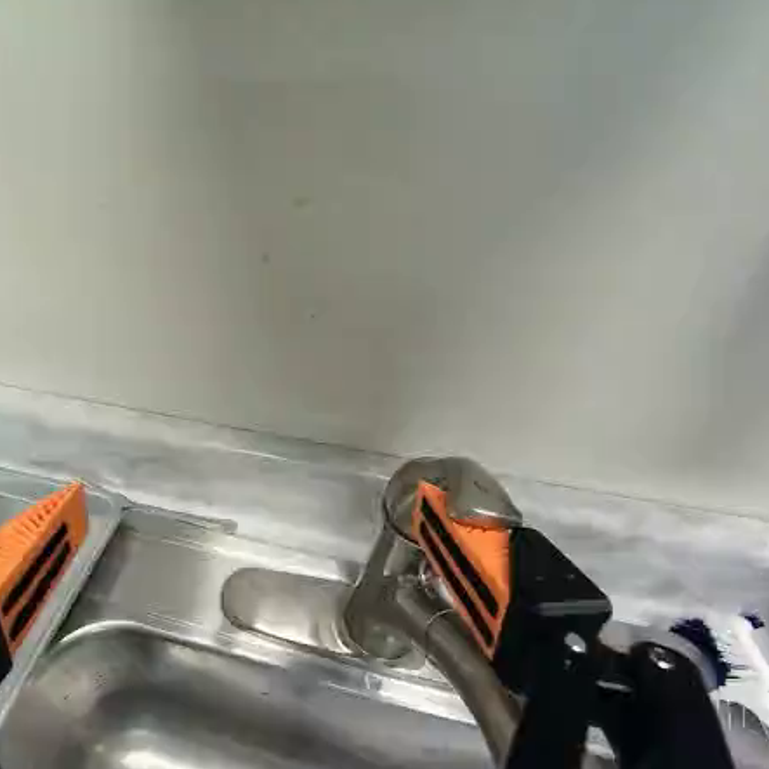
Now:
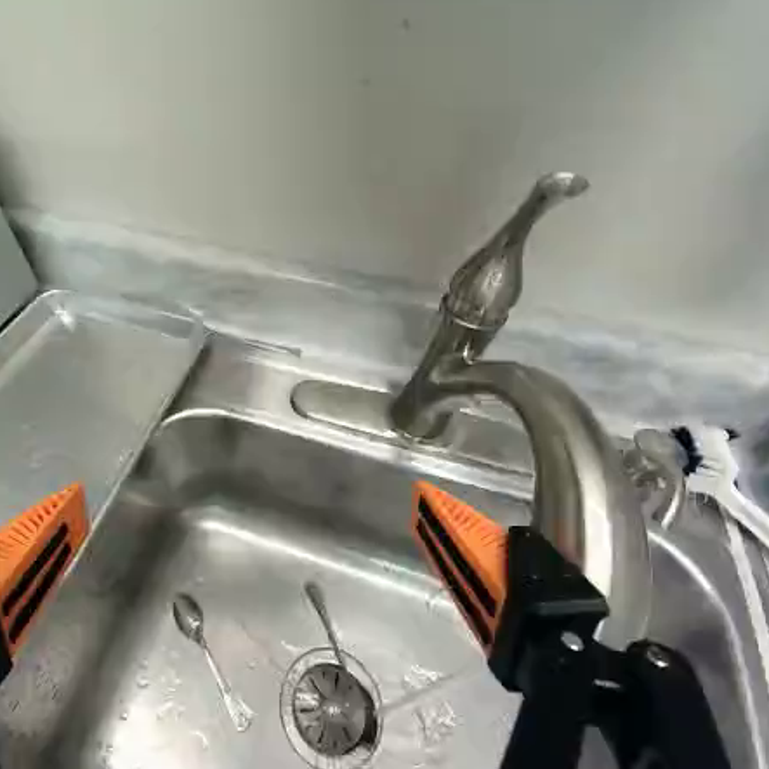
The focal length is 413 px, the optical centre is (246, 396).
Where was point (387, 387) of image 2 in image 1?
[340, 573]
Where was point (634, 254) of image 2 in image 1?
[603, 423]
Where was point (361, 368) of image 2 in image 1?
[309, 546]
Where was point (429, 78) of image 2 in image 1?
[337, 252]
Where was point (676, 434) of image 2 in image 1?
[692, 629]
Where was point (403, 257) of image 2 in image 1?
[340, 424]
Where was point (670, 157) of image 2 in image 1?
[629, 326]
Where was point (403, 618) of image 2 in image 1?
out of view
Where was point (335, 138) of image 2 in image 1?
[243, 308]
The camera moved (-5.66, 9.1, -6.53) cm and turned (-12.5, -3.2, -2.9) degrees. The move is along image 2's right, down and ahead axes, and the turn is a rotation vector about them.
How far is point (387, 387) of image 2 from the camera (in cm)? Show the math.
Same point in image 1: (340, 573)
Lens distortion: small
Without the rotation = (340, 573) rotated by (12.5, 3.2, 2.9) degrees = (351, 480)
Disparity in y = 480 - 387 = 93 px
Pixels from centre = 480 - 396 = 84 px
Depth = (focal length × move down - pixels from centre × move ahead) / disparity = (413 × 9.1 - 84 × (-6.53)) / 93 = (3758.3 - (-548.52)) / 93 = 4306.82 / 93 = 46.3 cm
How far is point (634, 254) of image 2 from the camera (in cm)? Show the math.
Same point in image 1: (603, 423)
Lens distortion: too large to triangulate
Estimated depth ≈ 34.1 cm
